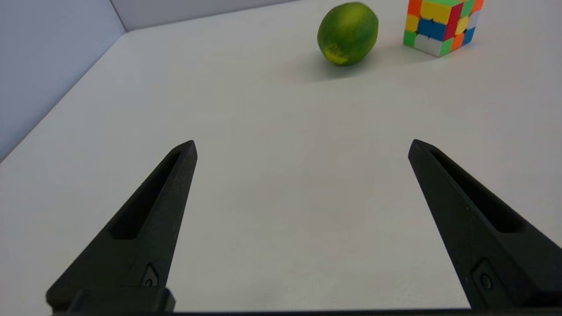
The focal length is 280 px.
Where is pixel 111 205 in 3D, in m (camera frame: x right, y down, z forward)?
(-0.148, 0.037, 0.238)

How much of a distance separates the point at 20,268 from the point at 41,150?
15.8 cm

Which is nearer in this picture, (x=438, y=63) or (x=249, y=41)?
(x=438, y=63)

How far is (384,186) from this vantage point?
0.21 m

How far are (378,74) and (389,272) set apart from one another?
22.9 cm

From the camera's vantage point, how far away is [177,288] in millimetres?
178

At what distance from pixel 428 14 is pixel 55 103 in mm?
501

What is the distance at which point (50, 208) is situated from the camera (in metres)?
0.25

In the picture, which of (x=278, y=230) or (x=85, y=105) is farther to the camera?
(x=85, y=105)

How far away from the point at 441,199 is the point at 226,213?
6.10 inches

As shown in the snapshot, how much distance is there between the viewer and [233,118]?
301mm

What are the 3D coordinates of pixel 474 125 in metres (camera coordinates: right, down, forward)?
(0.162, -0.031, 0.240)

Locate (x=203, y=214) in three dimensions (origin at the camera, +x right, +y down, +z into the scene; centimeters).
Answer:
(-6.3, 4.1, 21.7)

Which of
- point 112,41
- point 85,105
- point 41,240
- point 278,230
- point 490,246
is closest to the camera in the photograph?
point 490,246

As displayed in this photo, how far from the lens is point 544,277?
6.2 cm

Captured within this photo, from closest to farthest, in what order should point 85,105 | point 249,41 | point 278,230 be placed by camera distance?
point 278,230 < point 85,105 < point 249,41

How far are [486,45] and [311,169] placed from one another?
0.28m

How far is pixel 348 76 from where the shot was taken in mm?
326

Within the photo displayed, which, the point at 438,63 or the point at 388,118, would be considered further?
the point at 438,63

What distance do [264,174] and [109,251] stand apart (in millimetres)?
171

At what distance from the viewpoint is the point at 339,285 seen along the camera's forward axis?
16.4 centimetres

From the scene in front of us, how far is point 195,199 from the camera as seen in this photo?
0.23 meters

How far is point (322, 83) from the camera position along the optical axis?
0.32 metres
